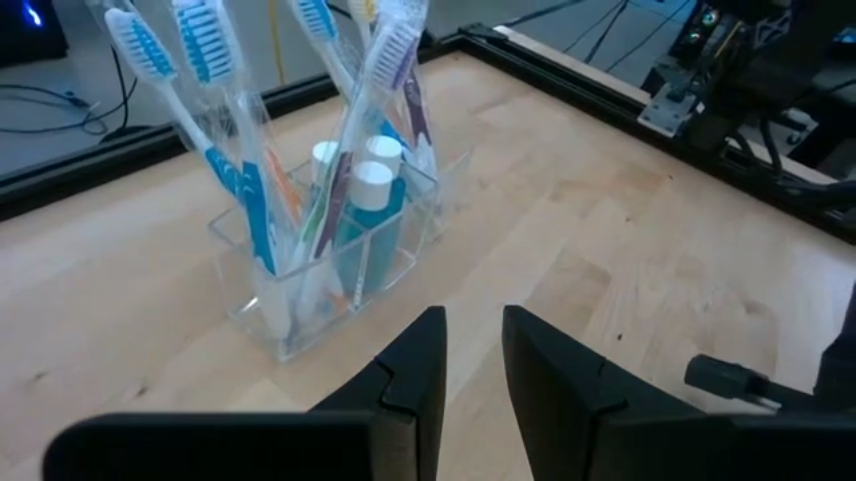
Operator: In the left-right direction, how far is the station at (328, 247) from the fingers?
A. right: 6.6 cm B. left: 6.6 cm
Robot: B. left: 6.6 cm
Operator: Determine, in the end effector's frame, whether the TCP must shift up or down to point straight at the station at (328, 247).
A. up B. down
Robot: B. down
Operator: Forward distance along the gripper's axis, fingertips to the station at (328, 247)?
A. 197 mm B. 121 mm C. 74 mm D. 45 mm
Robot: B. 121 mm
